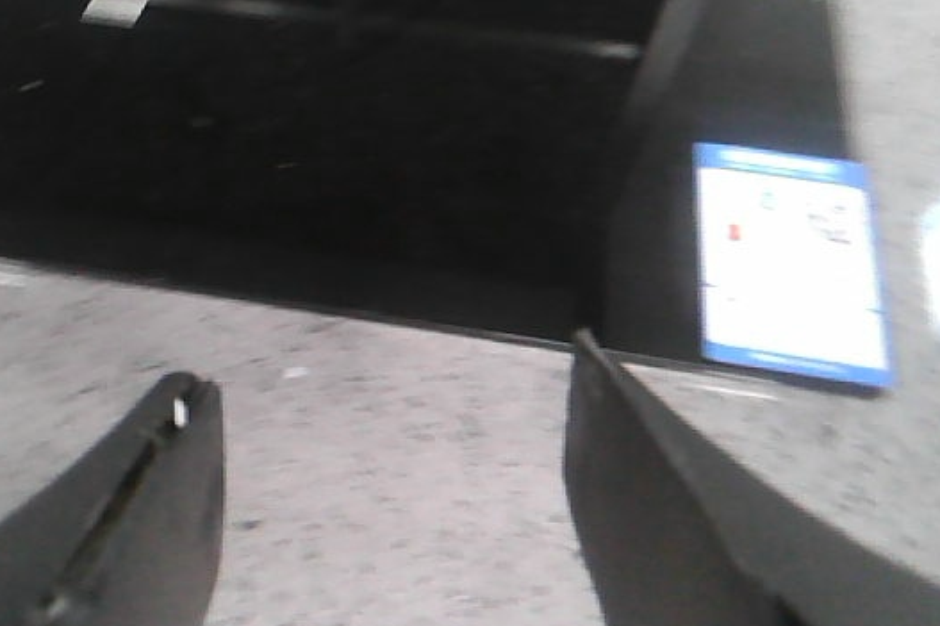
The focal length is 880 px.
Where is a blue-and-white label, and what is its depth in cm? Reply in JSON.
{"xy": [792, 254], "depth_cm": 24.4}
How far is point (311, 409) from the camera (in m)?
0.230
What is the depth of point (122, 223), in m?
0.251
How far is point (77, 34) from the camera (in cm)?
28.2
